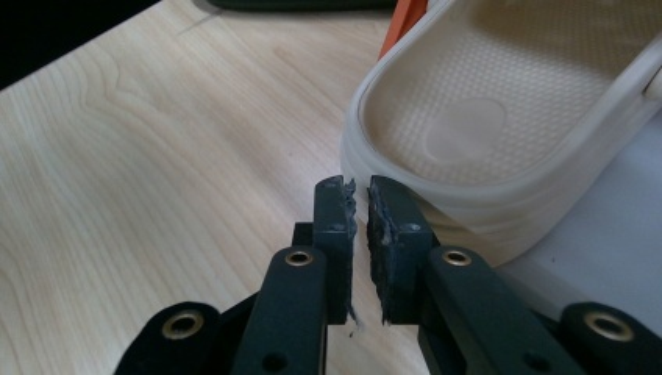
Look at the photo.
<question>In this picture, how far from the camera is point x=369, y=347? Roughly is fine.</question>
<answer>13 cm</answer>
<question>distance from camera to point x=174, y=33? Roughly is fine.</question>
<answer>29 cm</answer>
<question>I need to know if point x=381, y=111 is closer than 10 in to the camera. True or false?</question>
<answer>true</answer>
